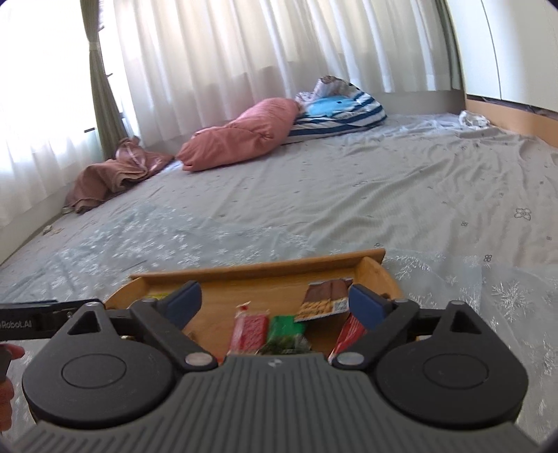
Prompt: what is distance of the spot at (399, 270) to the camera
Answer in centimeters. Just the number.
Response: 27.9

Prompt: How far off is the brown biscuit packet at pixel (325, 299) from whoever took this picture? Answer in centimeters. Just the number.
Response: 23.9

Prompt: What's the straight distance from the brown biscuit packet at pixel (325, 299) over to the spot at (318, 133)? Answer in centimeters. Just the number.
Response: 97.4

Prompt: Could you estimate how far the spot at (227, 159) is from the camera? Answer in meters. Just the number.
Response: 0.958

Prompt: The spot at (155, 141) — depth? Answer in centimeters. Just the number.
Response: 155.0

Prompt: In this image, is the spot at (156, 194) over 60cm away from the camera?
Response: yes

